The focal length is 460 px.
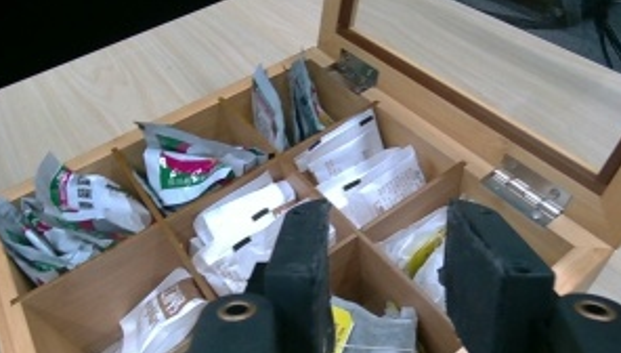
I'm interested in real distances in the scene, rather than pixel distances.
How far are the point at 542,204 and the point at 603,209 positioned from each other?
26mm

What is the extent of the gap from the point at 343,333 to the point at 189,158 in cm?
13.6

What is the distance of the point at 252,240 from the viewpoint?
0.222 meters

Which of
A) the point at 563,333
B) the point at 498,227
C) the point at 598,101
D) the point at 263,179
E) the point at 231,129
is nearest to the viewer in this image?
the point at 563,333

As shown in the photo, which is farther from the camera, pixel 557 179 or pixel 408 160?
pixel 408 160

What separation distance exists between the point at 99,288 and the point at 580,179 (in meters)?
0.233

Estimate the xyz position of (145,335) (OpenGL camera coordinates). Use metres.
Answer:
(-0.074, -0.071, -0.207)

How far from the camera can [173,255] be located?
0.800ft

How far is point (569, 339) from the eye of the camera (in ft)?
0.199

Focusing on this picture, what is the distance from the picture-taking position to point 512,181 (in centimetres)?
22.0

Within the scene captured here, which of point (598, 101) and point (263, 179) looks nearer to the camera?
point (598, 101)

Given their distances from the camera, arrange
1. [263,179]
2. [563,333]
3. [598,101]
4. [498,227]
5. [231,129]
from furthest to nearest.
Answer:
[231,129] > [263,179] > [598,101] > [498,227] > [563,333]

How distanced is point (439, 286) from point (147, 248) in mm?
143

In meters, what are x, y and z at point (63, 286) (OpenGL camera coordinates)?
(-0.113, -0.051, -0.217)

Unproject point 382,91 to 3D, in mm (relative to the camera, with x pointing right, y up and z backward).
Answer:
(45, 52, -283)

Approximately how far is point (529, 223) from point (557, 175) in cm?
2.6

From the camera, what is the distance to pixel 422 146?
250 millimetres

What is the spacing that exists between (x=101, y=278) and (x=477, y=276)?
0.200 m

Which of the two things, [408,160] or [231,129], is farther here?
[231,129]

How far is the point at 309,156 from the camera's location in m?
0.257

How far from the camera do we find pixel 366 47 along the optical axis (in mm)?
292

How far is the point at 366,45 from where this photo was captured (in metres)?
0.293

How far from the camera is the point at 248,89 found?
0.301m
